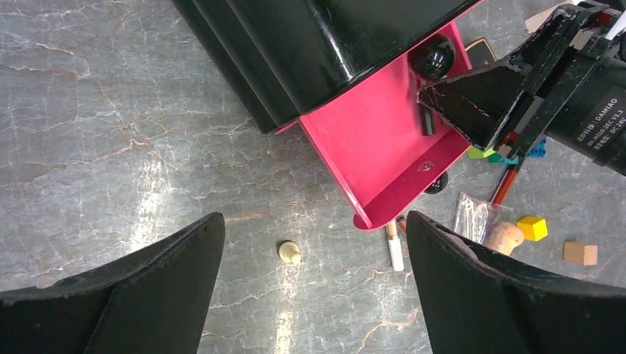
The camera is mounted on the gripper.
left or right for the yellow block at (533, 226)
Right.
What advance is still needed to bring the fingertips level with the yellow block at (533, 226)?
Around 143 mm.
